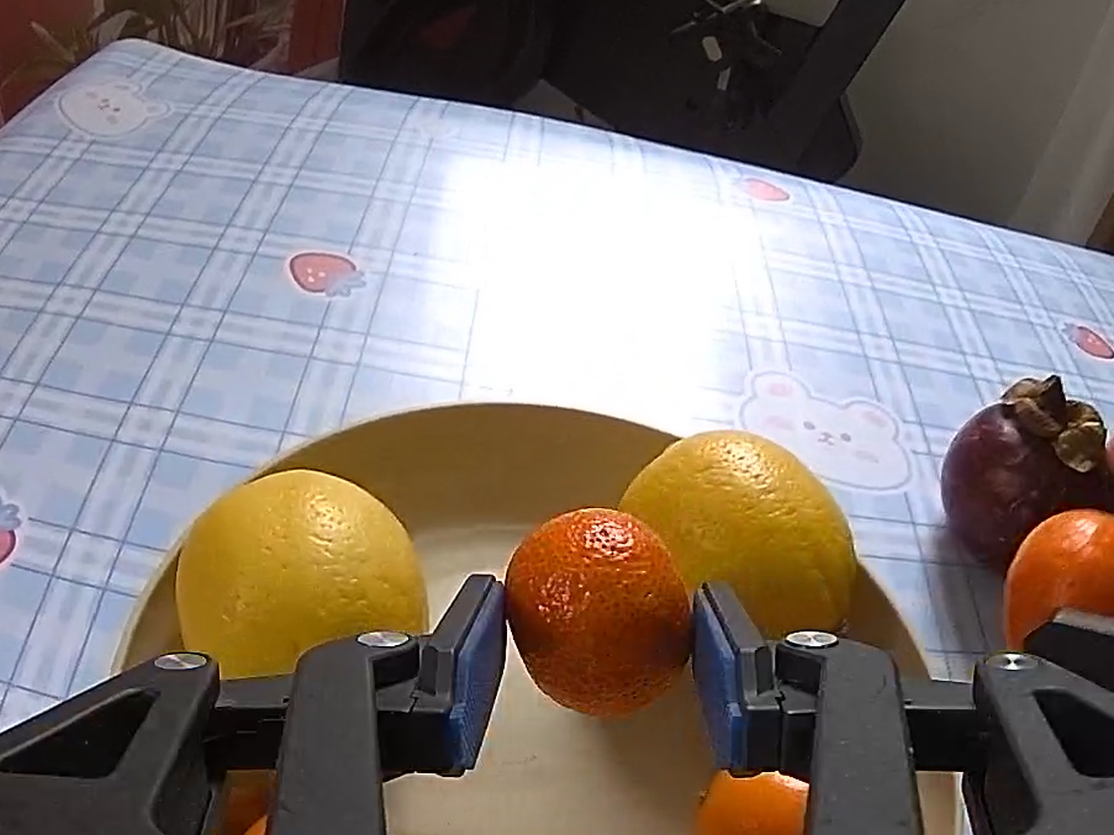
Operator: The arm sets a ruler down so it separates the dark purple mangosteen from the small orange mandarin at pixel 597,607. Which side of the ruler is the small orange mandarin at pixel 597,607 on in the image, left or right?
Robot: Left
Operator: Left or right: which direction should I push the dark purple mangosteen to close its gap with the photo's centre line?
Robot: Left
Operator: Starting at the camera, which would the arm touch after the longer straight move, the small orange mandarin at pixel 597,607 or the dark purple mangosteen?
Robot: The dark purple mangosteen
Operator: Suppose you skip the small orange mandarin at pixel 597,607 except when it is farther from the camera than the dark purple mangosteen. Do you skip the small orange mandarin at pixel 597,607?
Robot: Yes
